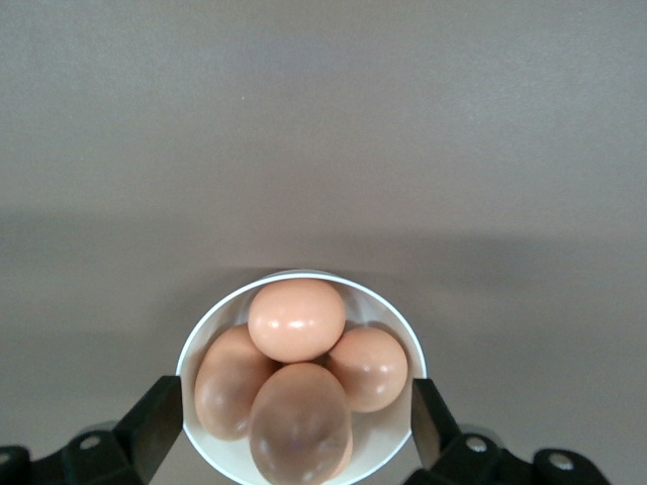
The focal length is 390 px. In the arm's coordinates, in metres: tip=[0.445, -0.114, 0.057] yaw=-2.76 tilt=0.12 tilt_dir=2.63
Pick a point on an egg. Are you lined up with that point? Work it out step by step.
Egg: pixel (297, 315)
Where the gripper would land: (300, 386)
Offset right in the picture: about 0.000 m
Offset up in the picture: about 0.026 m
Picture right, in the arm's axes = (cos(yaw), sin(yaw)) = (cos(-2.76), sin(-2.76)) = (-0.928, -0.372)
Picture up, in the arm's axes = (-sin(yaw), cos(yaw)) = (0.372, -0.928)
Move = offset right * picture right + offset up * picture up = 0.000 * (-0.928, -0.372) + 0.026 * (0.372, -0.928) = (0.010, -0.024) m
Target = tip + move = (0.445, -0.114) + (0.010, -0.024) = (0.455, -0.138) m
Length of the move = sqrt(0.010^2 + (-0.024)^2) = 0.026 m
Lined up (within 0.02 m)? 0.026 >= 0.02, so no
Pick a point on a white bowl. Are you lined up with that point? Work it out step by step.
White bowl: pixel (380, 431)
Where the gripper would land: (300, 386)
Offset right in the picture: about 0.040 m
Offset up in the picture: about -0.042 m
Picture right, in the arm's axes = (cos(yaw), sin(yaw)) = (cos(-2.76), sin(-2.76)) = (-0.928, -0.372)
Picture up, in the arm's axes = (-sin(yaw), cos(yaw)) = (0.372, -0.928)
Move = offset right * picture right + offset up * picture up = 0.040 * (-0.928, -0.372) + (-0.042) * (0.372, -0.928) = (-0.053, 0.024) m
Target = tip + move = (0.445, -0.114) + (-0.053, 0.024) = (0.392, -0.090) m
Length of the move = sqrt((-0.053)^2 + 0.024^2) = 0.058 m
Lined up (within 0.02 m)? 0.058 >= 0.02, so no
